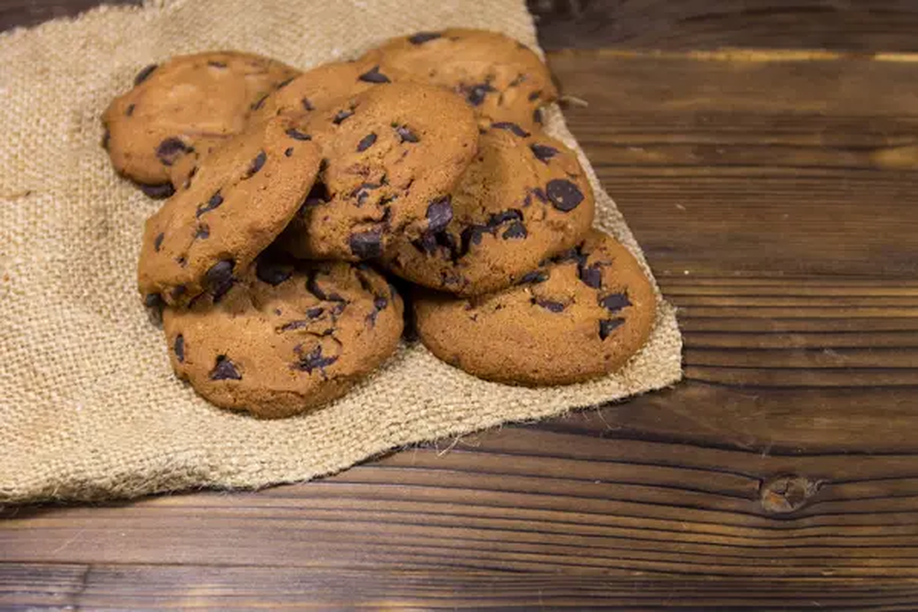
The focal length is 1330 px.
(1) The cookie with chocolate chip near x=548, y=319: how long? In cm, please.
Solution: 6.7
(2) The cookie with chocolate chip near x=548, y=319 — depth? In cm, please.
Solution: 38.0
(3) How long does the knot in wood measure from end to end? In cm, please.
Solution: 1.7
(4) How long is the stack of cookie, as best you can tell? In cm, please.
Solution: 15.3
